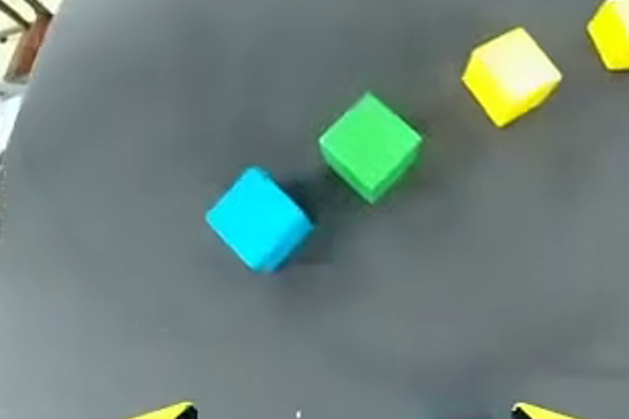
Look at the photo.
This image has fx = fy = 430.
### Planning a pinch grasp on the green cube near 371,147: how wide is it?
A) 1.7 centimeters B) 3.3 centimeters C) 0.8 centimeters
B

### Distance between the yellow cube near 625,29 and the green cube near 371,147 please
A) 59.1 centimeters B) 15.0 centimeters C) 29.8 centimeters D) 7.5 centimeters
B

